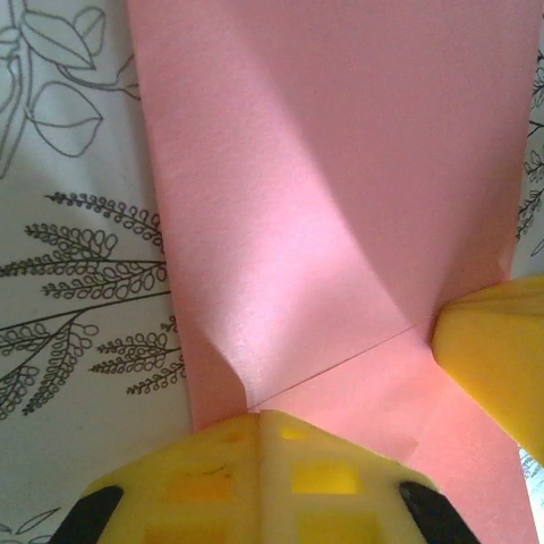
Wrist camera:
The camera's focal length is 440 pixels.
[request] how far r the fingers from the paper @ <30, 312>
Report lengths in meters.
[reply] Estimated at 0.053 m.
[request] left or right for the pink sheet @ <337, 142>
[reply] My answer: right.
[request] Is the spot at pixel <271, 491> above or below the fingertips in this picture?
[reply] In the picture, the spot at pixel <271, 491> is below the fingertips.
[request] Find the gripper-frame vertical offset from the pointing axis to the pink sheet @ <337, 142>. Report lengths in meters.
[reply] It's 0.058 m up in the gripper's frame.
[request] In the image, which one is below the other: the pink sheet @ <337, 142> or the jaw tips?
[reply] The jaw tips appear below the pink sheet @ <337, 142> in the image.
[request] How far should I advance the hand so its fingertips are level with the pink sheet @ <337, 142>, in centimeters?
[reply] The pink sheet @ <337, 142> is 1.6 cm ahead.
